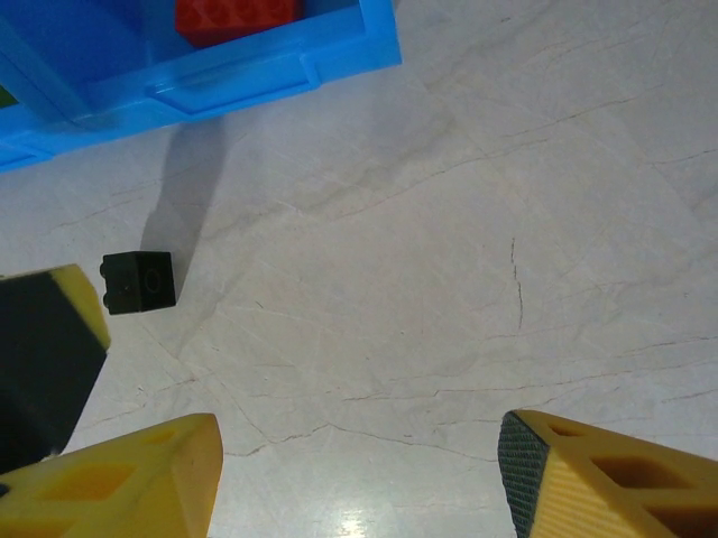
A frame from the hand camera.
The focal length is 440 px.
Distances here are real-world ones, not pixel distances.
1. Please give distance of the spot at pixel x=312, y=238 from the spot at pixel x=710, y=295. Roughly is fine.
around 19 centimetres
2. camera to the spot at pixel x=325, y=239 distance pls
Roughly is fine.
around 24 centimetres
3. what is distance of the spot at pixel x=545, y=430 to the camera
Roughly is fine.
around 8 centimetres
